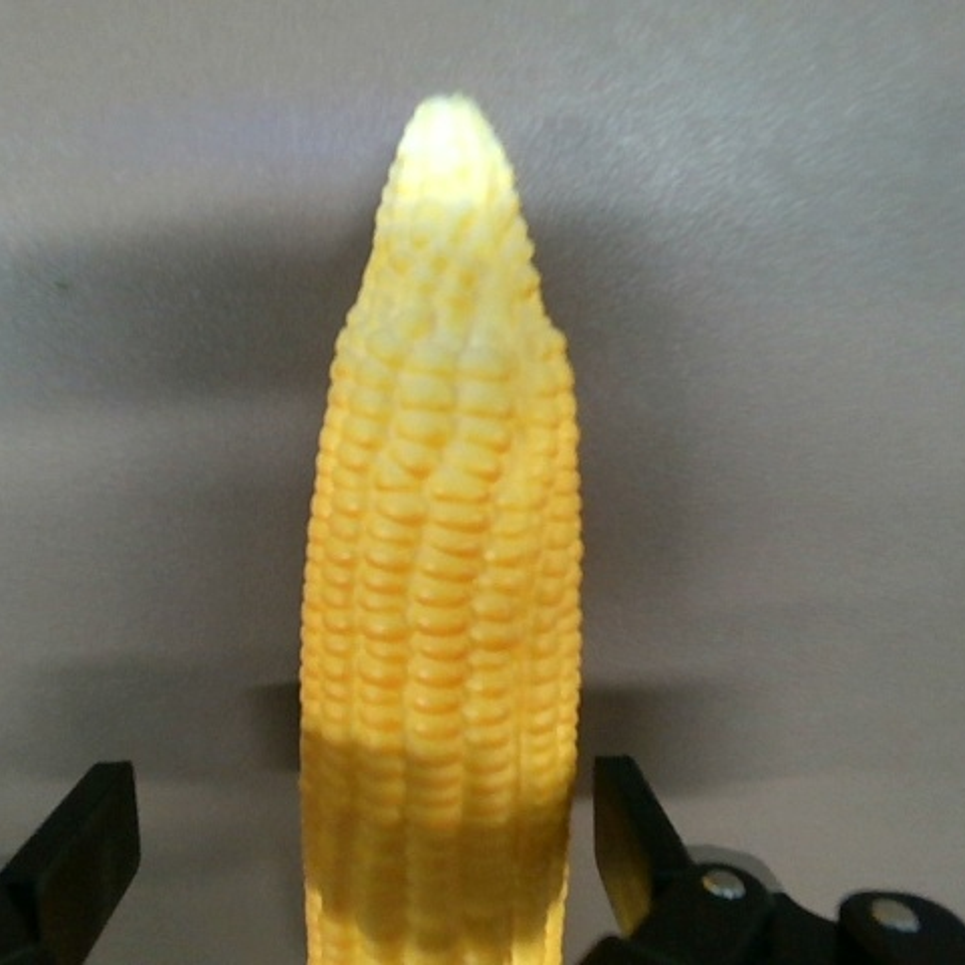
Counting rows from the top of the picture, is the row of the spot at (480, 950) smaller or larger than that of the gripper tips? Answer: The row number is larger for the spot at (480, 950).
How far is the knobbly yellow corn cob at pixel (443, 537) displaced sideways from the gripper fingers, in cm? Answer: Close to 1.4 cm to the right.
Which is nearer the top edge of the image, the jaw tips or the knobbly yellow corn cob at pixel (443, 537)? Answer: The knobbly yellow corn cob at pixel (443, 537) is nearer the top of the image than the jaw tips.
